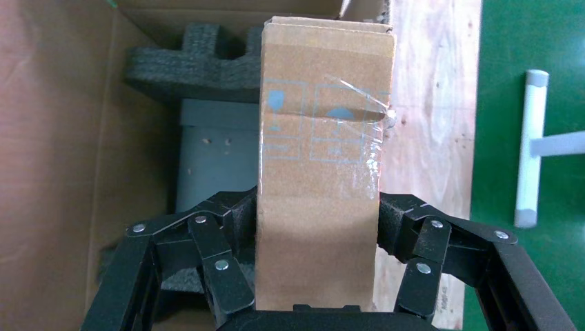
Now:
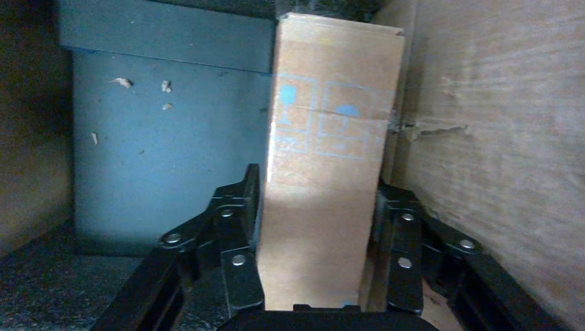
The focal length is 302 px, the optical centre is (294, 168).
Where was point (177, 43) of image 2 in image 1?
[235, 120]
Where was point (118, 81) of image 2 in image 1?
[203, 140]
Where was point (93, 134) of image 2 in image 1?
[188, 169]
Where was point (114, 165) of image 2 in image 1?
[197, 186]
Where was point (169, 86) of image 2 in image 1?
[229, 142]
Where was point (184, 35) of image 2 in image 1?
[239, 116]
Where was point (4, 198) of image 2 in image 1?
[145, 200]
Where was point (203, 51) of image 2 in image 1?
[248, 123]
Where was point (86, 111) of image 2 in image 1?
[186, 157]
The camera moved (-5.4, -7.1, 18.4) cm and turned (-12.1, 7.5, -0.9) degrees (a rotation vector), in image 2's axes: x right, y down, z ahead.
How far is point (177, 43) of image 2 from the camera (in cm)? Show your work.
Match in image 1: (235, 120)
Lens distortion: small
Without the rotation = (235, 120) rotated by (12.1, -7.5, 0.9) degrees = (189, 47)
Shift in x = 189 - 177 = 12 px
Pixels from centre = 189 - 294 = -105 px
Depth = (focal length * move right - pixels from centre * move ahead) / shift = (302 * (-5.4) - (-105) * 18.4) / 12 = (-1630.8 - (-1932)) / 12 = 301.2 / 12 = 25.1 cm
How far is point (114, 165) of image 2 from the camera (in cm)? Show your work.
Match in image 1: (197, 186)
Lens distortion: small
Without the rotation = (197, 186) rotated by (12.1, -7.5, 0.9) degrees = (150, 119)
Shift in y = 119 - 165 = -46 px
Pixels from centre = 119 - 168 = -49 px
Depth = (focal length * move down - pixels from centre * move ahead) / shift = (302 * (-7.1) - (-49) * 18.4) / (-46) = (-2144.2 - (-901.6)) / (-46) = -1242.6 / (-46) = 27.0 cm
